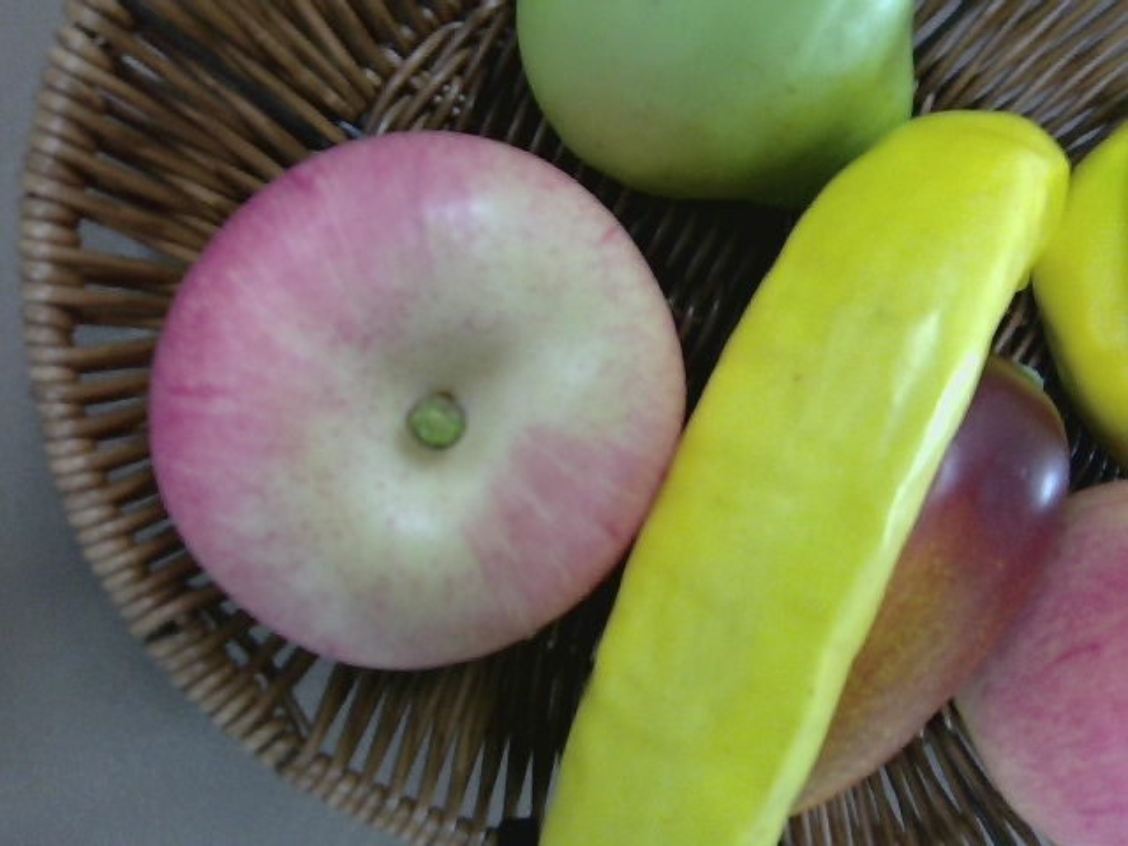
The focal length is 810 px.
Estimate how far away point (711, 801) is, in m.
0.12
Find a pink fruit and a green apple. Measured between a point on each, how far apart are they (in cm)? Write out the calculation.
Pink fruit: at (416, 404), depth ~ 11.6 cm
Green apple: at (718, 97), depth ~ 13.9 cm
Offset across the image ~ 7.1 cm
Depth offset = 13.9 - 11.6 = 2.3 cm
Distance = sqrt(offset across the image**2 + depth offset**2) = sqrt(7.1**2 + 2.3**2) = 7.5 cm
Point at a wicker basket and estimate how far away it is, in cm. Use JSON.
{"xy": [178, 104], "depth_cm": 14.5}
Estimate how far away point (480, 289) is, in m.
0.12
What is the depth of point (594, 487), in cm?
12.6
